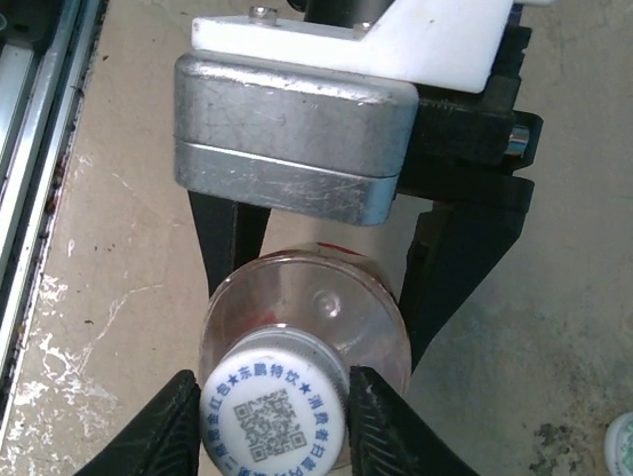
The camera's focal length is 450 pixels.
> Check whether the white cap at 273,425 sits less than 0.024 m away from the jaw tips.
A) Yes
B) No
A
